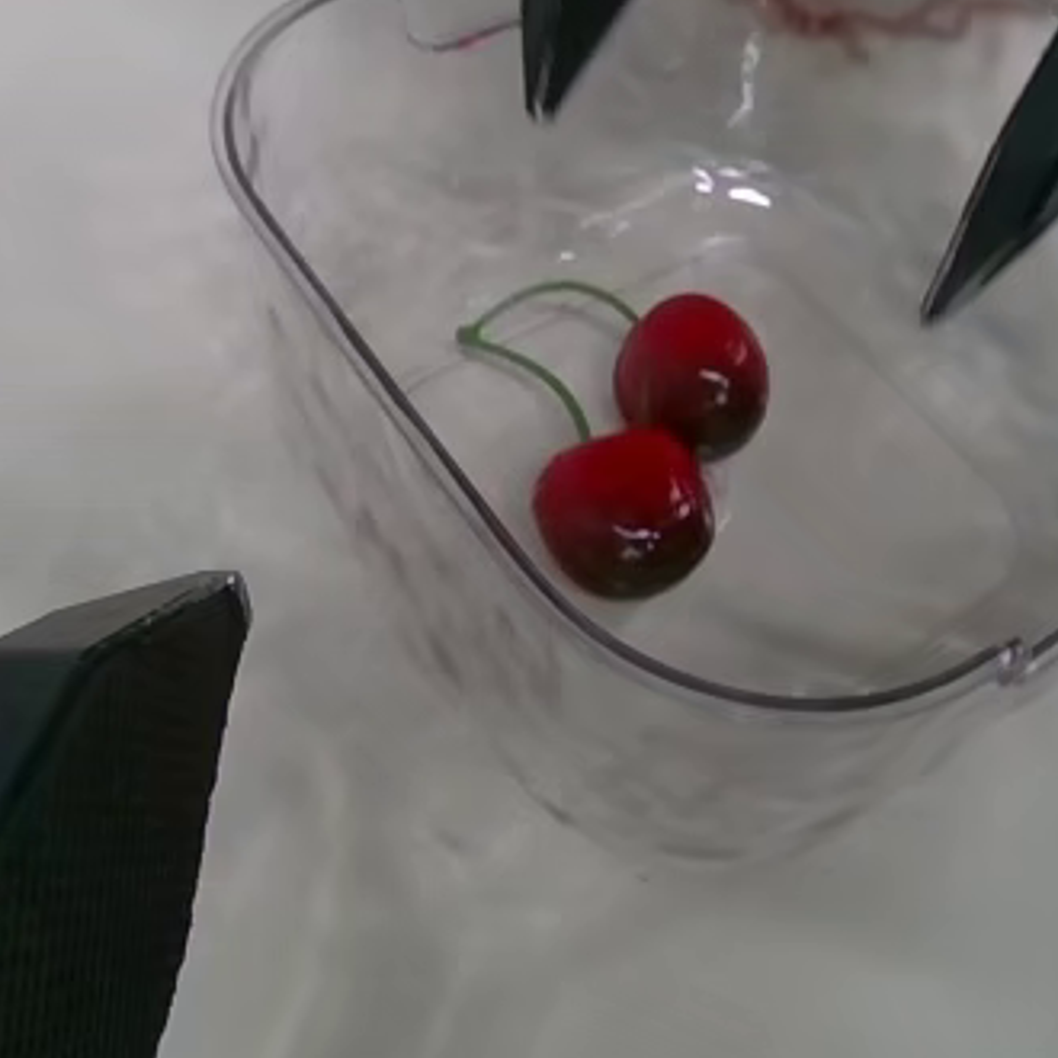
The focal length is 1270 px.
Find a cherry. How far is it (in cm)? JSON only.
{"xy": [694, 367], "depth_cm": 23.7}
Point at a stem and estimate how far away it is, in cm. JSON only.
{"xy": [472, 341], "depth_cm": 26.3}
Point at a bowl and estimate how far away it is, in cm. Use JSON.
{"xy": [771, 142], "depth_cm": 30.5}
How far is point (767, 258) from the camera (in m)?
0.285
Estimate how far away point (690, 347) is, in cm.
23.9
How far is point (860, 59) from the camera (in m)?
0.327
